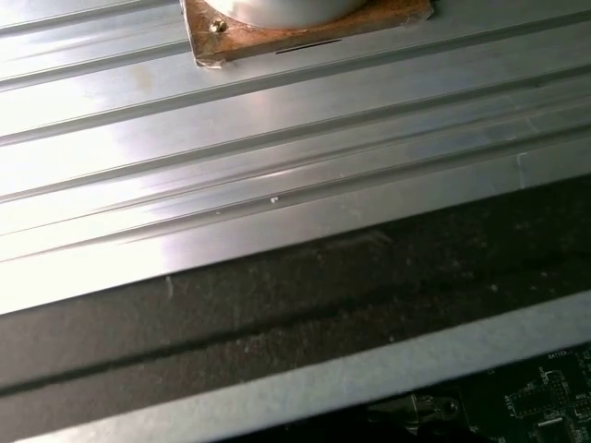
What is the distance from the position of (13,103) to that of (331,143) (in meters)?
0.210

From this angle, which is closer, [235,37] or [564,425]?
[564,425]

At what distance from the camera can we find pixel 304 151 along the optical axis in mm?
231

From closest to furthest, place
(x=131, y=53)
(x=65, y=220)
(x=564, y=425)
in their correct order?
1. (x=564, y=425)
2. (x=65, y=220)
3. (x=131, y=53)

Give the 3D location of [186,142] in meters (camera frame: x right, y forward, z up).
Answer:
(-0.069, 0.231, 0.053)

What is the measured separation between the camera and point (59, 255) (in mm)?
219

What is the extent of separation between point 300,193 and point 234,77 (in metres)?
0.090

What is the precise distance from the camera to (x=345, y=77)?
0.240 m

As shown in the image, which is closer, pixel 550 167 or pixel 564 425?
pixel 564 425

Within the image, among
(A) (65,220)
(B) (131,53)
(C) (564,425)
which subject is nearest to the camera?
(C) (564,425)

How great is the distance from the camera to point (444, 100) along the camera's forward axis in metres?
0.237

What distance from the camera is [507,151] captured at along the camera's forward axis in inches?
9.10

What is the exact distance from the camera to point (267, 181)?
0.228 meters

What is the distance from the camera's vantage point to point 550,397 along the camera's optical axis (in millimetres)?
178

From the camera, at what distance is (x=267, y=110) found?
0.772 ft

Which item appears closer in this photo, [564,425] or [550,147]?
[564,425]

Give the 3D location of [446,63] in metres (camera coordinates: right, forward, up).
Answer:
(0.101, 0.242, 0.109)

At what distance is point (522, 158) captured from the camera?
0.756 feet

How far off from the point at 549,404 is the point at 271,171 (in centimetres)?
19.3

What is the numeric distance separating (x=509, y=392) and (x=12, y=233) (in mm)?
293

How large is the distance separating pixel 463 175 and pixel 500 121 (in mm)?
45

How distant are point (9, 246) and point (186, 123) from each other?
13.2 cm

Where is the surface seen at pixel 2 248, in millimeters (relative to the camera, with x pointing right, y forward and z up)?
(-179, 220, -14)
